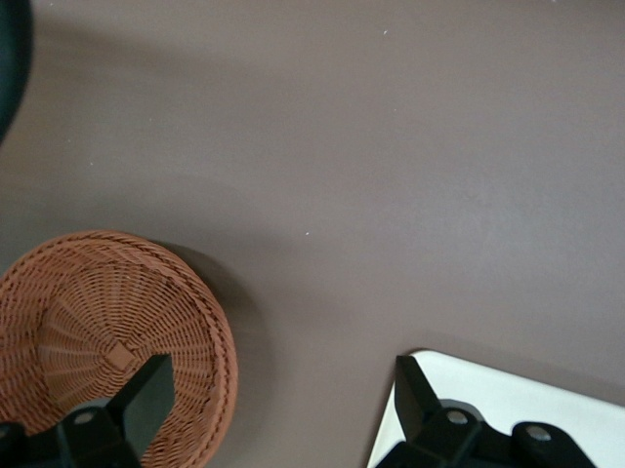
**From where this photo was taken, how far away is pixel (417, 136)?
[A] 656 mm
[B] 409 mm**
B

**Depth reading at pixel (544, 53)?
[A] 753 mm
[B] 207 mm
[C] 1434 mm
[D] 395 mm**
D

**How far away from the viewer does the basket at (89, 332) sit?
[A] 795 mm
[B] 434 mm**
B

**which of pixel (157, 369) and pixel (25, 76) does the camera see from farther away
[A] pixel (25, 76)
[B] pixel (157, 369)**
A

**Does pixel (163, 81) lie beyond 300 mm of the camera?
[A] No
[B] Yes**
B

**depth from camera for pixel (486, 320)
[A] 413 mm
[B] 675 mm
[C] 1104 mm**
A

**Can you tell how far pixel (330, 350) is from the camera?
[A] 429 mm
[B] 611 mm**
A

